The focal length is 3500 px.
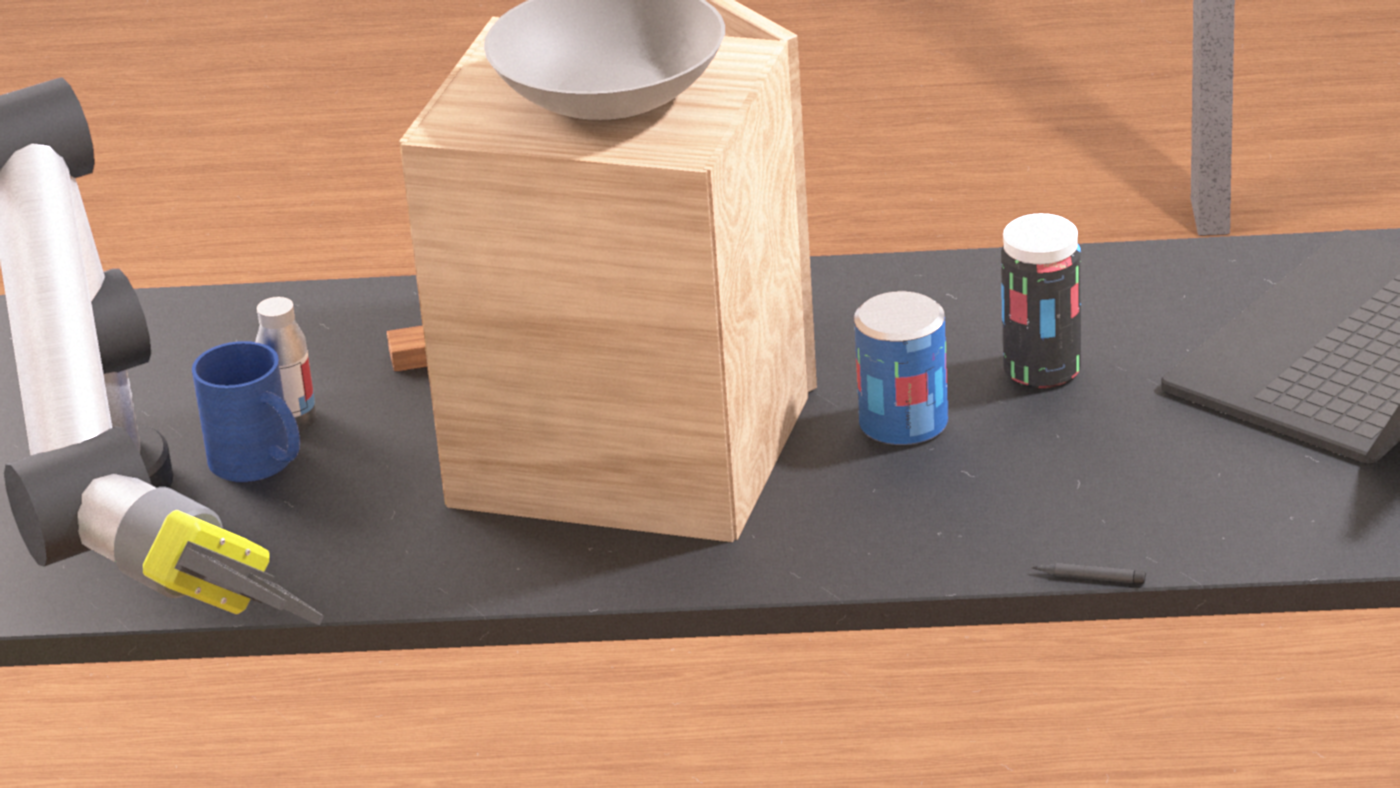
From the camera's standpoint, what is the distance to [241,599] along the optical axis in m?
2.60

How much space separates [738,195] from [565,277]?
0.15 metres

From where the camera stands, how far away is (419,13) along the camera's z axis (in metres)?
5.75

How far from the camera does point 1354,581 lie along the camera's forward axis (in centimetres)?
271.1

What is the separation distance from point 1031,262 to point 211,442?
0.70 m

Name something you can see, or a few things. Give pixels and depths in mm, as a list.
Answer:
- mug [244, 411]: 2889 mm
- jar [1041, 301]: 2913 mm

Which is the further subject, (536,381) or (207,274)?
(207,274)

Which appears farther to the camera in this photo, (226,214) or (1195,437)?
(226,214)

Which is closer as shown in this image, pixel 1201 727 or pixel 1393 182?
pixel 1201 727

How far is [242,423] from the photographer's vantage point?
2894 mm

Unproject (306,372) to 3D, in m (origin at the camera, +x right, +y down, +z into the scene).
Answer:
(-0.333, -0.018, 2.966)

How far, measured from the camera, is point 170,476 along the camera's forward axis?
9.574ft

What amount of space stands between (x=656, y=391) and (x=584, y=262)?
0.12 metres

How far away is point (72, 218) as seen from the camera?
2.76 metres

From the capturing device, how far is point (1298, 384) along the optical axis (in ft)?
9.59

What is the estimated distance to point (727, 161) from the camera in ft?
8.75

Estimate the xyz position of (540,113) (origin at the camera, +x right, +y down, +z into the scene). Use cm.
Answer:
(-12.4, -21.8, 271.9)

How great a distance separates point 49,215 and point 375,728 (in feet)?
4.96
